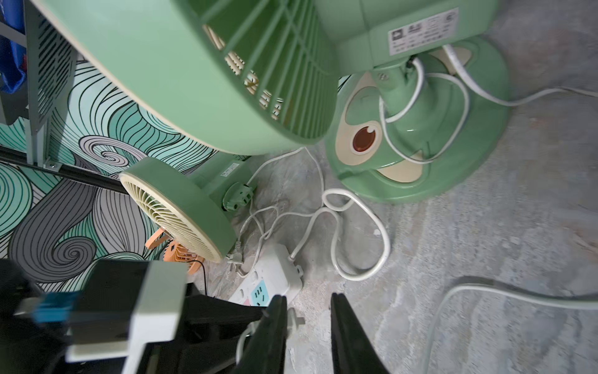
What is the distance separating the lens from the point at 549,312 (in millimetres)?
156

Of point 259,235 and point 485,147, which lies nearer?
point 485,147

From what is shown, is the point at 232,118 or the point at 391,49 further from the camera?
the point at 391,49

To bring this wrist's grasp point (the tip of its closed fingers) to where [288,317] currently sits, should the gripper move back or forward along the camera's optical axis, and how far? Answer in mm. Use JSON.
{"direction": "forward", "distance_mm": 116}

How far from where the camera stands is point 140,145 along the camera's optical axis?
57.2cm

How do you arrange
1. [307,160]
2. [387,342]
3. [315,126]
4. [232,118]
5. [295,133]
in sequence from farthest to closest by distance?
[307,160]
[387,342]
[315,126]
[295,133]
[232,118]

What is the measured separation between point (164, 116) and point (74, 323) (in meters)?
0.11

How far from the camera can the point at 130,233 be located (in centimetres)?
75.4

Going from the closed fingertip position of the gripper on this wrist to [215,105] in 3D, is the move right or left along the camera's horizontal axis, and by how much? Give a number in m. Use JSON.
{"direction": "left", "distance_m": 0.036}

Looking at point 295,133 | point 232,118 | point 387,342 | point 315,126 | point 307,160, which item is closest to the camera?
point 232,118

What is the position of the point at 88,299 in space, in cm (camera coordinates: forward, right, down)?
(10.9, -11.2, 5.6)

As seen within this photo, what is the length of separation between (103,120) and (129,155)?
138mm

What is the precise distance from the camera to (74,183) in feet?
2.22

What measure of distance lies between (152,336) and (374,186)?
9.28 inches

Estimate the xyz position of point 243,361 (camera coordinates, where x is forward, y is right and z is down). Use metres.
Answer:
(0.061, -0.018, 0.048)

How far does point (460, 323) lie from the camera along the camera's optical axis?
187 millimetres

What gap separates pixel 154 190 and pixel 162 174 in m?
0.03

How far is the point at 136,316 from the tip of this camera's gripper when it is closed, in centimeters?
9.4

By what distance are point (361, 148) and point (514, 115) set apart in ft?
0.49

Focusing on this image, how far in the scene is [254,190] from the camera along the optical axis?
0.50 meters

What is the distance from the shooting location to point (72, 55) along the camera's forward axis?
35.6cm

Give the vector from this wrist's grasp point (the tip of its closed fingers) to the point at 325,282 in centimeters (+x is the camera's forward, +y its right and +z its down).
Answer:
(19.7, 2.9, 7.7)

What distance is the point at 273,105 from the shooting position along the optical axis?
95mm

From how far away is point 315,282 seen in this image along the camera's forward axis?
11.88 inches

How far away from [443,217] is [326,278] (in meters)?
0.16

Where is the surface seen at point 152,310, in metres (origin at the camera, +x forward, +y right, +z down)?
(0.116, -0.084, 0.065)

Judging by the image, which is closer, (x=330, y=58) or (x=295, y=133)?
(x=295, y=133)
